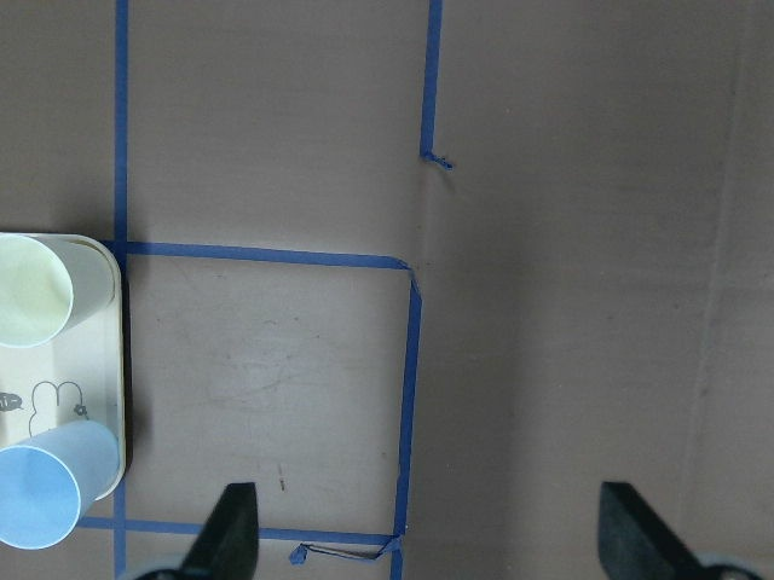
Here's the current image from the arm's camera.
jaw tips to the blue cup at 42,503 forward along the approach axis (centimetres) = 26
camera-to-pale green cup at 30,290 distance (centimetres) = 45
TCP lateral offset to the pale green cup at 30,290 (centimetres) = left: 31
the blue cup at 42,503 horizontal side vs hand = left
